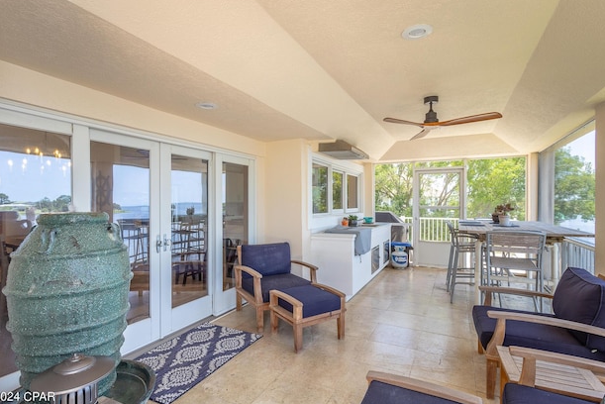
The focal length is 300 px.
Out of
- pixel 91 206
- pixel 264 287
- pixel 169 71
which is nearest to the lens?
pixel 169 71

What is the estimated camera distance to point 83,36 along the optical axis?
5.47 feet

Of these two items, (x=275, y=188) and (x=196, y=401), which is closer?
(x=196, y=401)

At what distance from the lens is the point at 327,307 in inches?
118

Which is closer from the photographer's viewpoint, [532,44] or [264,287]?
[532,44]

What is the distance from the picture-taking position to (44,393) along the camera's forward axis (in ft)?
3.42

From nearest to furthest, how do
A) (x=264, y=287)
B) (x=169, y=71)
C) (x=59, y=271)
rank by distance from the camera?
(x=59, y=271) < (x=169, y=71) < (x=264, y=287)

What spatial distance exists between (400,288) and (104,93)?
462 centimetres

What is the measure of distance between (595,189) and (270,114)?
3.26 metres

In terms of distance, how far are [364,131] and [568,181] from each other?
2917 millimetres

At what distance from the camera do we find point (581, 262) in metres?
3.96

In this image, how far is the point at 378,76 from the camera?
3004mm

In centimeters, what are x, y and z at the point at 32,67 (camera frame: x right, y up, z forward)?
(-182, 90, 202)

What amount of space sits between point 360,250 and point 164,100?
315cm

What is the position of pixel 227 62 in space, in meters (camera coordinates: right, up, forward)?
(-0.56, 1.03, 2.23)

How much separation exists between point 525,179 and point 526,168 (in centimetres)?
20

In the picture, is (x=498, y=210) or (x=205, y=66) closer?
(x=205, y=66)

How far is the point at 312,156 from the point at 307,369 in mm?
2980

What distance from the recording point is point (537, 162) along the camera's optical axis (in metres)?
5.42

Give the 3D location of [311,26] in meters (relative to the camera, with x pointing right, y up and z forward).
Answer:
(0.06, 1.26, 2.17)

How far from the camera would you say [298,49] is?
249 centimetres

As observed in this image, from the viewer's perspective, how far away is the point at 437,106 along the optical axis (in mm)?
3975

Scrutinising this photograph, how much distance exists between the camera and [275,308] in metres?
3.15
